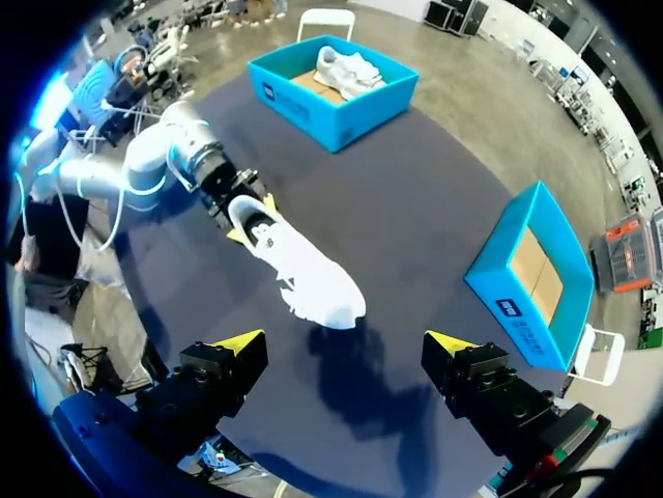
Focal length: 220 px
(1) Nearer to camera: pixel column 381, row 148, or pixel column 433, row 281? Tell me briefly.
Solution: Pixel column 433, row 281.
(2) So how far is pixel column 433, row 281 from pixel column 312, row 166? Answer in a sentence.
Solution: I'd say 36.3 centimetres.
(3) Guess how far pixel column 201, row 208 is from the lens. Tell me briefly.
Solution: 42.2 centimetres or so.
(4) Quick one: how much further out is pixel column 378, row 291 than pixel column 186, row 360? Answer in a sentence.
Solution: Depth difference is 34.5 centimetres.
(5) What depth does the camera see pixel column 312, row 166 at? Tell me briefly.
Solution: Roughly 46.1 centimetres.
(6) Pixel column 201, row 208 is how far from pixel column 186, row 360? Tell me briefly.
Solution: Roughly 47.5 centimetres in a straight line.
